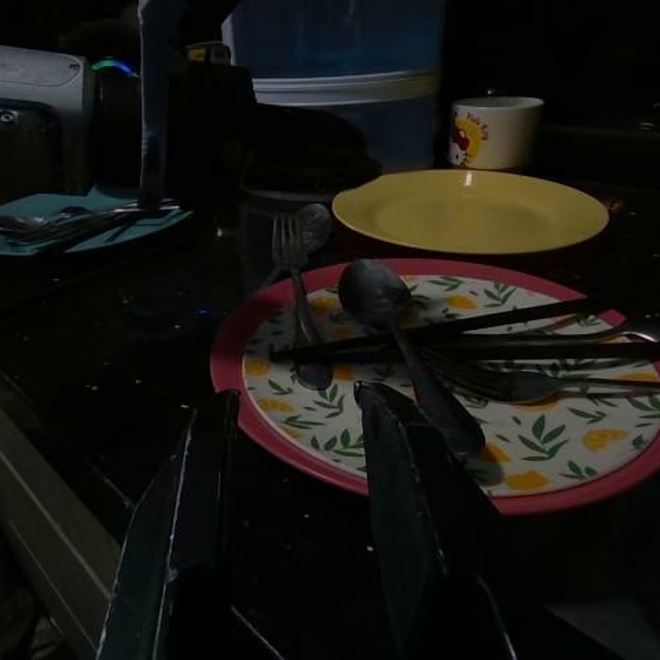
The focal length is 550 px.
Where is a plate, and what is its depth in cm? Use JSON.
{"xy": [447, 198], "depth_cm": 50.7}
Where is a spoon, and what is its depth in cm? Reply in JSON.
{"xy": [374, 294], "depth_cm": 31.8}
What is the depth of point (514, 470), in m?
0.20
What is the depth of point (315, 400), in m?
0.26
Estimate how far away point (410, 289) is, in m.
0.34
